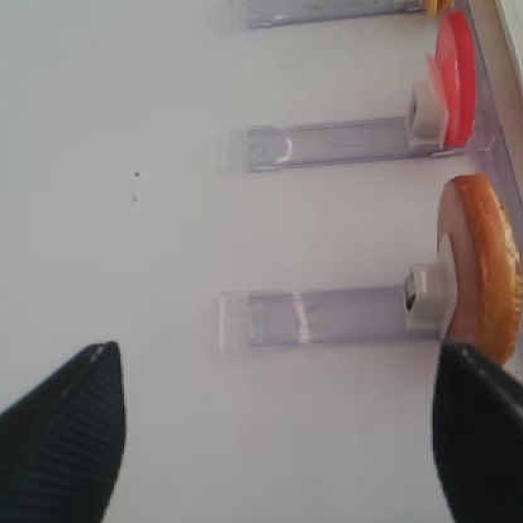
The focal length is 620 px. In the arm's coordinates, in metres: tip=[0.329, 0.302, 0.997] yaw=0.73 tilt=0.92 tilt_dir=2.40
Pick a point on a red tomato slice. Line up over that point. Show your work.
Red tomato slice: pixel (456, 43)
Where the gripper would land: (335, 505)
Offset right in the picture ≈ 0.086 m
Offset up in the picture ≈ 0.226 m
Picture right, in the arm's axes = (cos(yaw), sin(yaw)) = (cos(0.73), sin(0.73)) = (0.745, 0.667)
Picture up, in the arm's axes = (-sin(yaw), cos(yaw)) = (-0.667, 0.745)
Move = offset right × picture right + offset up × picture up = 0.086 × (0.745, 0.667) + 0.226 × (-0.667, 0.745) = (-0.087, 0.226) m
New position = tip + move = (0.329, 0.302) + (-0.087, 0.226) = (0.242, 0.528) m
Distance to move = √((-0.087)² + 0.226²) = 0.242 m
Lined up already (within 0.02 m)? 0.242 ≥ 0.02, so no
